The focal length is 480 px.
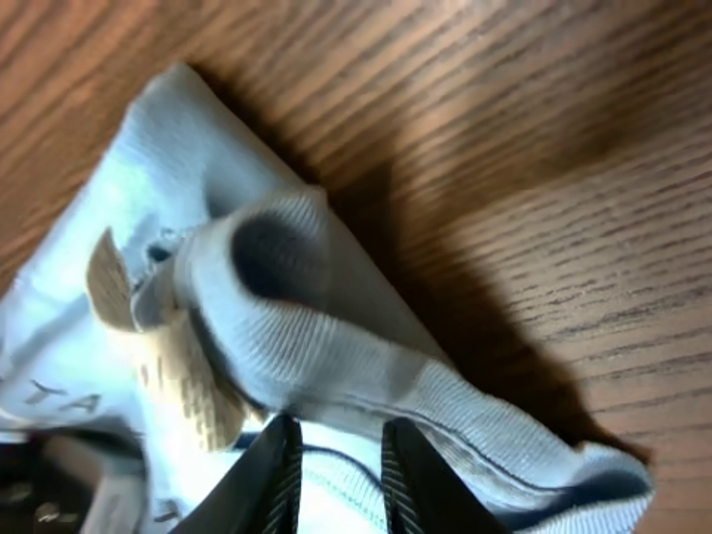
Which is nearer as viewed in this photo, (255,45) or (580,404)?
(255,45)

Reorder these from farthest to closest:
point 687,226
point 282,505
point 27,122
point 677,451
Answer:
point 27,122 → point 677,451 → point 687,226 → point 282,505

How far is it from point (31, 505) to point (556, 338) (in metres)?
0.197

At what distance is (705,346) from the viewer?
0.107 metres

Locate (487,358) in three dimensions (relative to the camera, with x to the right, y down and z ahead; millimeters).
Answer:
(35, 25, 131)

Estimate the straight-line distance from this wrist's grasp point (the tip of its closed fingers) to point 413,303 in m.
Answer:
0.047

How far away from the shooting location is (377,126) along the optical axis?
4.20 inches

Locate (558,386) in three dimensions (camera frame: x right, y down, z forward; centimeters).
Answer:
(5.3, 3.1, 12.7)

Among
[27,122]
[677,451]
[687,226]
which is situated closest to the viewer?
[687,226]

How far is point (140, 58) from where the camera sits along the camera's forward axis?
11.9 centimetres

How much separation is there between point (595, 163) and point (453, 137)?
28 mm

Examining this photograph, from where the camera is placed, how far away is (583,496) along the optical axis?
0.133 meters

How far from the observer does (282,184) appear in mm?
114

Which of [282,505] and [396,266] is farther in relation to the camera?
[396,266]

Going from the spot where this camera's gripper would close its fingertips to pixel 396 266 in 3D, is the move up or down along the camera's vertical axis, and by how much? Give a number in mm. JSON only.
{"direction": "up", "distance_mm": 35}

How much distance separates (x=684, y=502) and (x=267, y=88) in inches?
6.07

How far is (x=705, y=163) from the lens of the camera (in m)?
0.089

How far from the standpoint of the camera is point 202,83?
0.114m

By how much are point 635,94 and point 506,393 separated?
0.082m

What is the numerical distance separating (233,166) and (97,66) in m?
0.052

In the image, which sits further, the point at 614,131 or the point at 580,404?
the point at 580,404

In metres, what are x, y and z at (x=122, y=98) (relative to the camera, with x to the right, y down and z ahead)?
(-0.063, -0.046, 0.127)

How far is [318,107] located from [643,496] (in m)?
0.131

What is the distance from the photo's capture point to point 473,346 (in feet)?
0.427

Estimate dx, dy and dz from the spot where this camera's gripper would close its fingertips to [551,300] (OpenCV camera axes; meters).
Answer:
(0.049, -0.027, 0.020)

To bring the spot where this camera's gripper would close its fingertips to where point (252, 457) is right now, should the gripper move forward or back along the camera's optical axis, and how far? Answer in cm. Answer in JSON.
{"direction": "back", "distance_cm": 2.2}

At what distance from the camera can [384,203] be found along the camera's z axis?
116 mm
